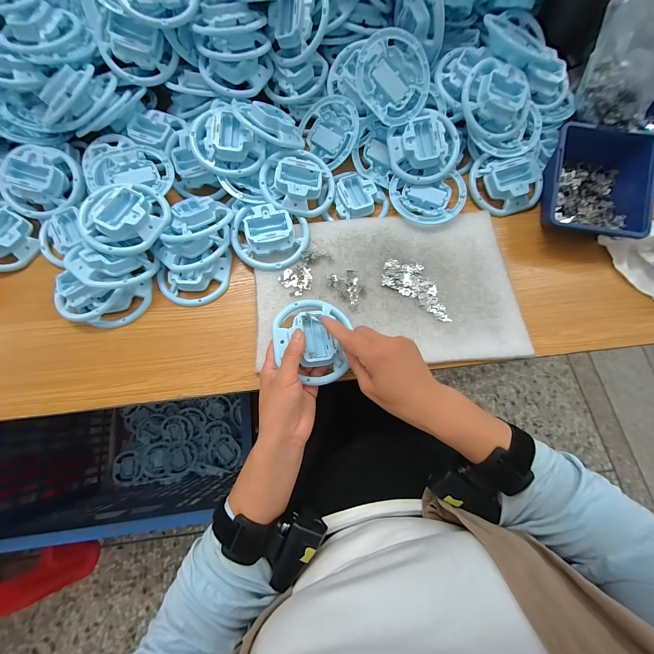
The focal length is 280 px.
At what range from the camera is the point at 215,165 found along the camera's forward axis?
378 millimetres

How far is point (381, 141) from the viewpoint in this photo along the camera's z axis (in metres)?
0.415

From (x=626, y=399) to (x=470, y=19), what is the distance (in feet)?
3.986

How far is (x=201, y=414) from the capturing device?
0.933 meters

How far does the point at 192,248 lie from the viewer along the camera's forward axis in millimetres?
364

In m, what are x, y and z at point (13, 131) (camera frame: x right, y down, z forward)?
(-0.450, -0.280, 0.405)

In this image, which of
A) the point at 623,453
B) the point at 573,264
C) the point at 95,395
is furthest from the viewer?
the point at 623,453

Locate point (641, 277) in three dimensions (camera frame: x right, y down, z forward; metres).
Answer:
(0.416, -0.066, 0.373)

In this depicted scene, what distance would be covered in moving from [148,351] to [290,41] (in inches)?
18.50

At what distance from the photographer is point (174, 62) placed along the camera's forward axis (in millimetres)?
407

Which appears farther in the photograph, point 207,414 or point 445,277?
point 207,414

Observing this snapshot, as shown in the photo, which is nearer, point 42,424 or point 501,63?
point 501,63

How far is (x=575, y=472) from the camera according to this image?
242 millimetres

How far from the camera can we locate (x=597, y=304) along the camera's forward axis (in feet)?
1.207

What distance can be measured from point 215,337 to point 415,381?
250 millimetres

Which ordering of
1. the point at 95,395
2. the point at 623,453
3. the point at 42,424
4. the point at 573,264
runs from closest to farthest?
1. the point at 95,395
2. the point at 573,264
3. the point at 42,424
4. the point at 623,453

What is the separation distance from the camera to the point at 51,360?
1.176ft

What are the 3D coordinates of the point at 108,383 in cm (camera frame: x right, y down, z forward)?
(-27.0, 7.0, 34.8)

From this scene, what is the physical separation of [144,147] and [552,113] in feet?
1.978

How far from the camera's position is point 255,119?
14.54 inches

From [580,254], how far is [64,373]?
2.311 feet

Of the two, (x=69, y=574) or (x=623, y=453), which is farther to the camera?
(x=623, y=453)

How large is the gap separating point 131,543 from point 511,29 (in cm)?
151.1
